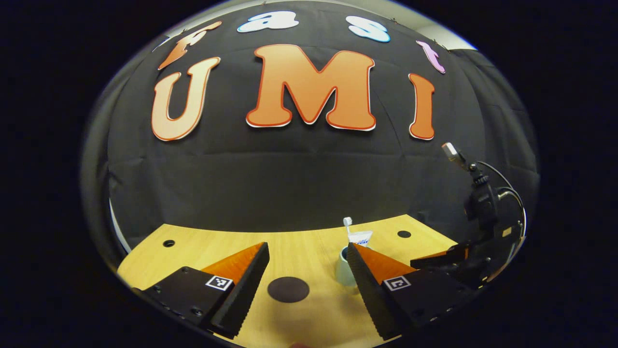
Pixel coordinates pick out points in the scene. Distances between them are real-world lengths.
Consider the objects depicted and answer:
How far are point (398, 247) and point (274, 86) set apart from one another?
706 mm

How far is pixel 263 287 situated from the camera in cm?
27.4

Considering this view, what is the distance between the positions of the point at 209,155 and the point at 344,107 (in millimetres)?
433

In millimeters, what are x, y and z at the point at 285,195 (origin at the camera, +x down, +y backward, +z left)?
(65, -483, 72)

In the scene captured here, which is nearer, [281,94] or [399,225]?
[281,94]

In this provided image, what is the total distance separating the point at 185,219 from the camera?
0.448m

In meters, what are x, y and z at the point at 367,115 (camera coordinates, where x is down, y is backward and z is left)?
(-0.217, -0.420, -0.184)

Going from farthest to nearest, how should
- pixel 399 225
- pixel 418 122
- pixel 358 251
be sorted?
pixel 399 225, pixel 418 122, pixel 358 251

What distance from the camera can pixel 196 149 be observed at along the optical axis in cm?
37.9

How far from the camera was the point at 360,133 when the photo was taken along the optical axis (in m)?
0.447

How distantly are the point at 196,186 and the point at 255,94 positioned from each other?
379 mm

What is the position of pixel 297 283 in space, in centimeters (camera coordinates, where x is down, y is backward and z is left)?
(30.3, -29.8, 2.7)

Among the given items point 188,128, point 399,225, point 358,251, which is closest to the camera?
point 358,251

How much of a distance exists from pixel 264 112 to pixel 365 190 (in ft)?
1.453

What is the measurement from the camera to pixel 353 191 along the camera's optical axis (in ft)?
1.717

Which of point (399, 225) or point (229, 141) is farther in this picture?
point (399, 225)

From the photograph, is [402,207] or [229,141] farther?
[402,207]

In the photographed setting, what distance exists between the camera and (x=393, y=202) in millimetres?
584

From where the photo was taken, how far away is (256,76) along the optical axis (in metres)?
0.339

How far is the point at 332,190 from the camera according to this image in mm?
506

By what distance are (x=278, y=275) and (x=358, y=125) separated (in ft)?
1.763

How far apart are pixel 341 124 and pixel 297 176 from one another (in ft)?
0.724

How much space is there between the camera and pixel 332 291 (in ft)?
0.892
